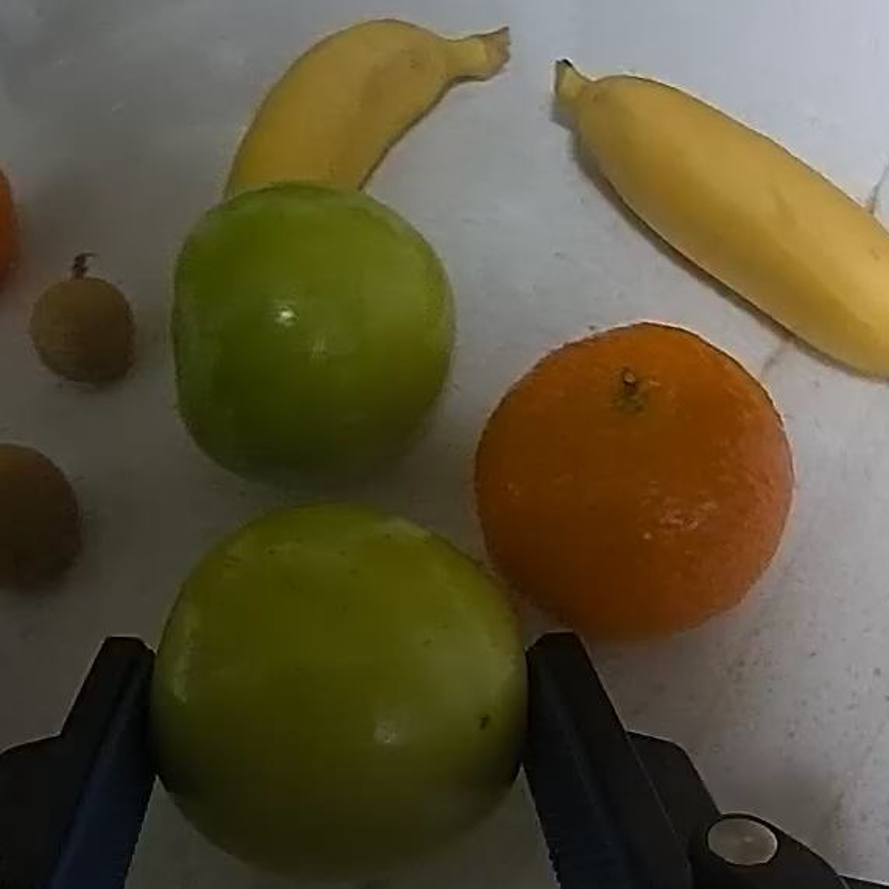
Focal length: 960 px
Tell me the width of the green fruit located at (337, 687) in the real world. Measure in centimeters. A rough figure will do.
4 centimetres
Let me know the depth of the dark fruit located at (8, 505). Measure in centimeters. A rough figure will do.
16 centimetres
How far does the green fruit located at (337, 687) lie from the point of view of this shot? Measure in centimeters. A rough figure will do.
10 centimetres
